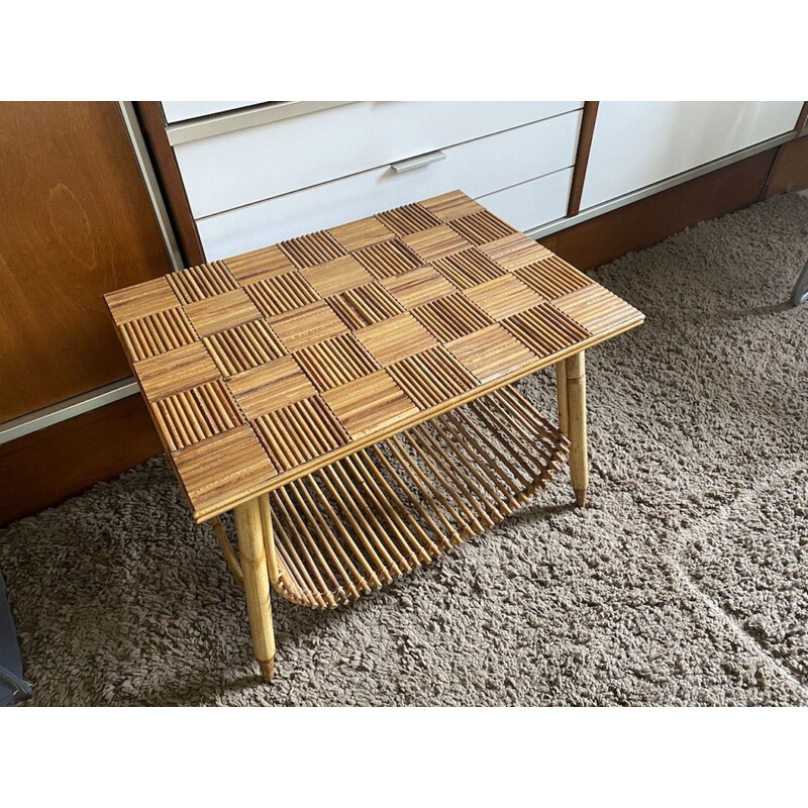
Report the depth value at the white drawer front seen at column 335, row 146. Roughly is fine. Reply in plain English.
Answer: 7 ft, roughly.
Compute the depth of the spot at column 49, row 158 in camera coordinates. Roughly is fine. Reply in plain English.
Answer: That's 6 ft.
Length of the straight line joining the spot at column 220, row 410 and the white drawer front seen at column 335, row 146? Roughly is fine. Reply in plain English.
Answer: I get 2 ft.
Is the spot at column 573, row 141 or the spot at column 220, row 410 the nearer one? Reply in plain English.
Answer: The spot at column 220, row 410 is nearer.
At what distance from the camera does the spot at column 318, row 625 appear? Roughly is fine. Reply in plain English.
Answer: The spot at column 318, row 625 sits about 6 ft away.
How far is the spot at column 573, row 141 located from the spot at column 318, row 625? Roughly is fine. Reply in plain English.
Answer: Straight line: 4 ft.
